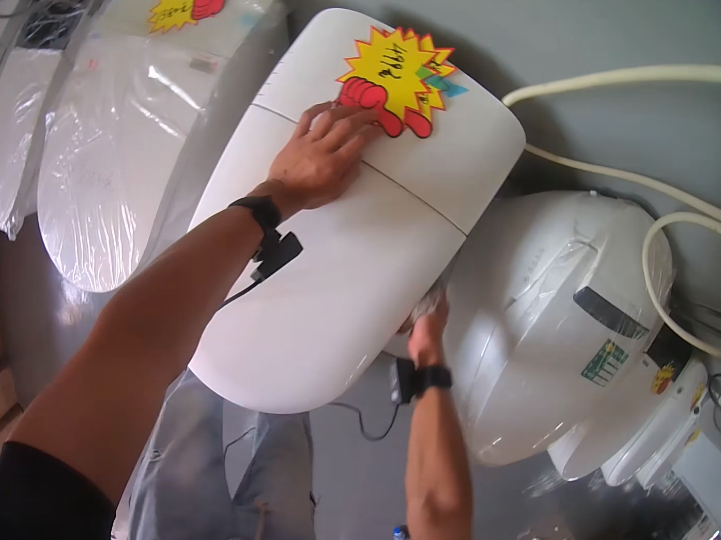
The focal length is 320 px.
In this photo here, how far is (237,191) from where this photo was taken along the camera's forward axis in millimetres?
442

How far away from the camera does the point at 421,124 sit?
38.9 centimetres

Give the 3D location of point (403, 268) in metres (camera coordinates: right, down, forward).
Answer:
(0.063, -0.002, 0.464)

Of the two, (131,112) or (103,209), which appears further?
(103,209)

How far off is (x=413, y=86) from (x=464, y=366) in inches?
22.38

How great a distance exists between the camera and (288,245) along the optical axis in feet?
1.254

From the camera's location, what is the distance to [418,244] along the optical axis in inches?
18.00

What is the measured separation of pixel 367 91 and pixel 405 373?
40.1 cm

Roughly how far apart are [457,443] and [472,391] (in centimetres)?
26.6

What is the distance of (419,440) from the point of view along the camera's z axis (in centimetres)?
38.7

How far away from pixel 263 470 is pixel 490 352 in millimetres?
544

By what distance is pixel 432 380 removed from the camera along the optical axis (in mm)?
436

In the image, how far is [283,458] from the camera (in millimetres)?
595

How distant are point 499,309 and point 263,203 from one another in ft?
1.594

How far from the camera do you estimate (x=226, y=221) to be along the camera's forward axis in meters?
0.296

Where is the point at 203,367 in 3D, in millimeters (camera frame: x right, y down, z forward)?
(-286, 175, 508)

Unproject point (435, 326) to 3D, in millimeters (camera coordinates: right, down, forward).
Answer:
(120, 90, 494)

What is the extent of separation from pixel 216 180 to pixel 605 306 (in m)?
0.697

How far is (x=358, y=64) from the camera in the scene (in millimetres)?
369
